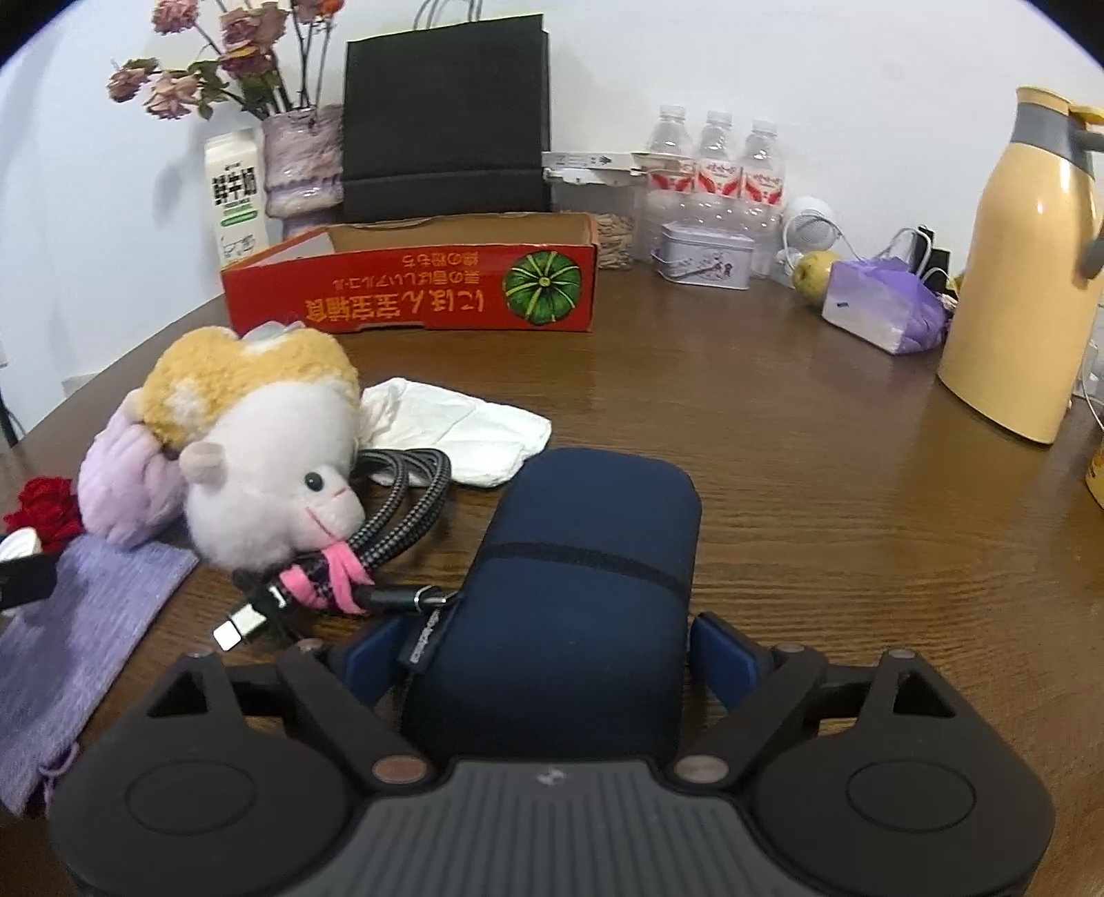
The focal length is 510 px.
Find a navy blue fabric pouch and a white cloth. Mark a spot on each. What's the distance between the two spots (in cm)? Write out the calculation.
Navy blue fabric pouch: pixel (561, 652), depth ≈ 11.6 cm
White cloth: pixel (484, 440), depth ≈ 23.9 cm
Gap across the image ≈ 7.2 cm
Depth gap = 23.9 - 11.6 = 12.3 cm
Distance = √(gap across the image² + depth gap²) = √(7.2² + 12.3²) = 14.3 cm
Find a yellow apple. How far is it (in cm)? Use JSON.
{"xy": [811, 275], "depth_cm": 48.8}
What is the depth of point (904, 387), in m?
0.353
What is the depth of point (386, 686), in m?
0.116
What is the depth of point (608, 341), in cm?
37.7
